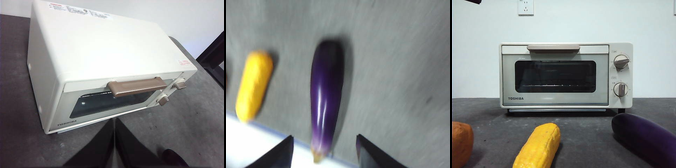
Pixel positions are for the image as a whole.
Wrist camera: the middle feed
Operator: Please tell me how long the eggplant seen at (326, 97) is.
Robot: ~183 mm
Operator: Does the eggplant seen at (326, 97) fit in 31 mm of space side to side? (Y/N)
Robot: N
